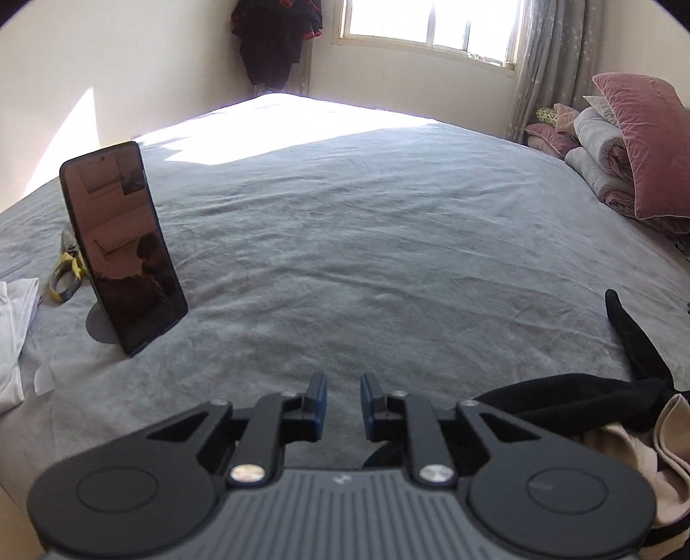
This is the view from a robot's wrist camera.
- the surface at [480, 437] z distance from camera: 7.1 centimeters
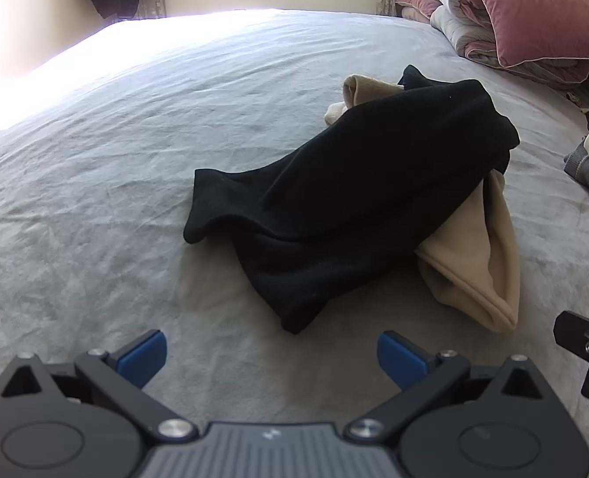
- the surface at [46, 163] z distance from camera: 33.9 centimeters
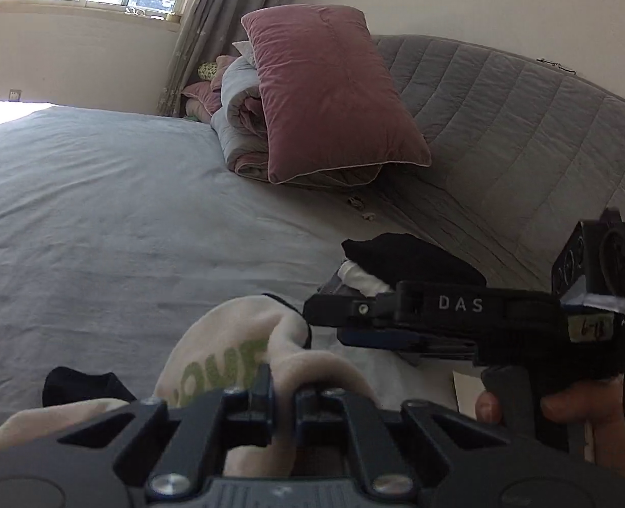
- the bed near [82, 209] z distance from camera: 57.0 centimeters
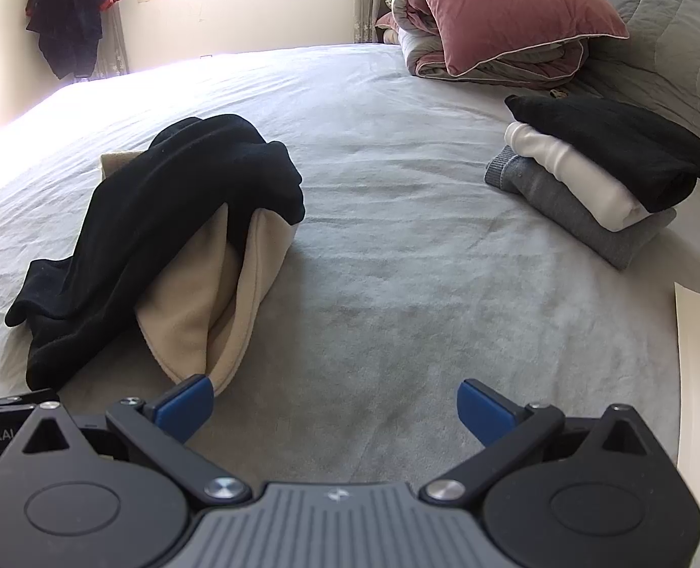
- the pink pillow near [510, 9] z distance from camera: 54.0 centimeters
